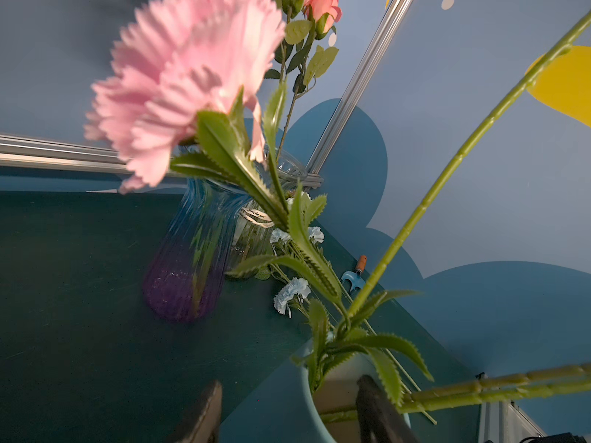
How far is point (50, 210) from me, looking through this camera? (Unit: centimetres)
roughly 35.6 centimetres
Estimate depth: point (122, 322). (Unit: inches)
roughly 11.4 inches
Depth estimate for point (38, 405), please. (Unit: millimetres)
roughly 205 millimetres
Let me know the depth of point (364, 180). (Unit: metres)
roughly 0.737 metres
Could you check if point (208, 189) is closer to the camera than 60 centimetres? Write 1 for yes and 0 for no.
1
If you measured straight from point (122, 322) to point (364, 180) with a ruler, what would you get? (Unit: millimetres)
roughly 647 millimetres
